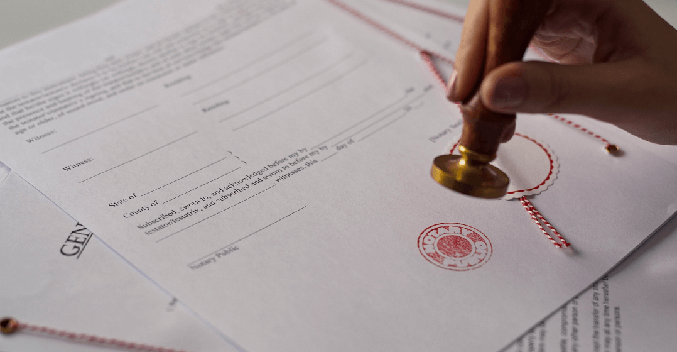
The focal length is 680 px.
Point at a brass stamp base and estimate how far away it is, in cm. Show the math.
Position in the image: (470, 175)
Edges: (433, 164), (507, 187)
Size in the image = sqrt((507 - 433)^2 + (187 - 164)^2) = 77 px
True size: about 2.8 cm
Depth = focal length * true size / size in the image = 680 * 2.8 / 77 = 24.7 cm
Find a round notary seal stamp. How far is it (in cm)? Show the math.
Position in the image: (454, 246)
Edges: (418, 241), (492, 251)
Size in the image = sqrt((492 - 418)^2 + (251 - 241)^2) = 75 px
True size: about 3.0 cm
Depth = focal length * true size / size in the image = 680 * 3.0 / 75 = 27.2 cm
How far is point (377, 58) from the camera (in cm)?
37.9
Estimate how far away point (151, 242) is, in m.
0.267
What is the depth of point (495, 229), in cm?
28.1
